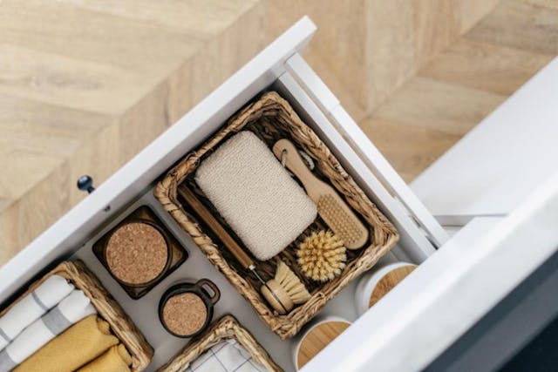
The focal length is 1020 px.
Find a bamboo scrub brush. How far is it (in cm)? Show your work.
Location: (323, 198)
Endpoints: (277, 141), (363, 245)
Apparent size = √((363 - 277)² + (245 - 141)²) = 135 px
Actual size ≈ 20.3 cm
Distance = focal length · actual size / apparent size = 1020 · 20.3 / 135 = 153.4 cm
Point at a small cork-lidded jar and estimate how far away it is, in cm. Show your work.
Location: (138, 253)
Endpoints: (111, 273), (164, 233)
Apparent size = √((164 - 111)² + (273 - 233)²) = 66 px
Actual size ≈ 9.7 cm
Distance = focal length · actual size / apparent size = 1020 · 9.7 / 66 = 149.9 cm
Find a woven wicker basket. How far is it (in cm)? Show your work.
Location: (327, 168)
Endpoints: (222, 128), (334, 295)
Apparent size = √((334 - 222)² + (295 - 128)²) = 201 px
Actual size ≈ 29.5 cm
Distance = focal length · actual size / apparent size = 1020 · 29.5 / 201 = 149.7 cm
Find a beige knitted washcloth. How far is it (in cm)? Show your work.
Location: (255, 195)
Endpoints: (219, 147), (291, 241)
Apparent size = √((291 - 219)² + (241 - 147)²) = 118 px
Actual size ≈ 17.6 cm
Distance = focal length · actual size / apparent size = 1020 · 17.6 / 118 = 152.1 cm
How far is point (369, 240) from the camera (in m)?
1.544
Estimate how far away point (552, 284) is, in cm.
124.0
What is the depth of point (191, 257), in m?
1.575
